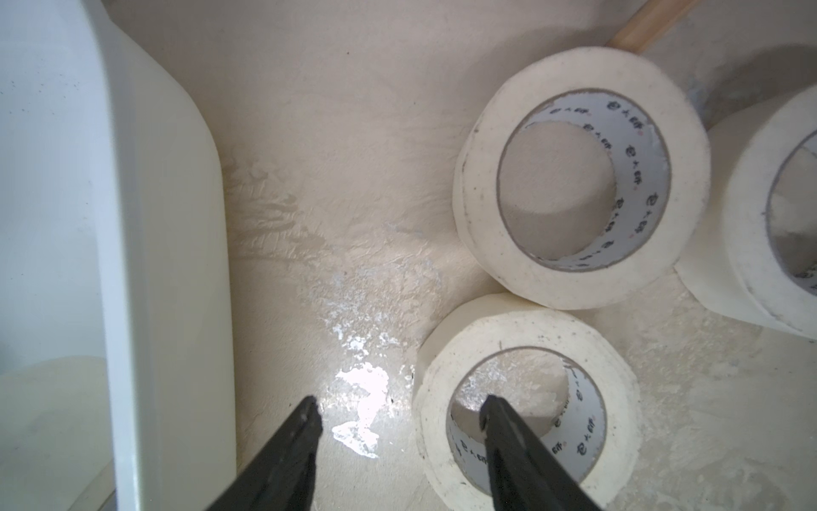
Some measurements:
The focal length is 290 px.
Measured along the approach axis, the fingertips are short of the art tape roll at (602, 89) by 0.09 m.
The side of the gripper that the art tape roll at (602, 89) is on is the right.
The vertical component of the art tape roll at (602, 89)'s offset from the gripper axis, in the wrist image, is 0.09 m up.
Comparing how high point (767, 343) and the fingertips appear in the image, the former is higher.
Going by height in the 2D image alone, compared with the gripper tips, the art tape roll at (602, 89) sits higher.
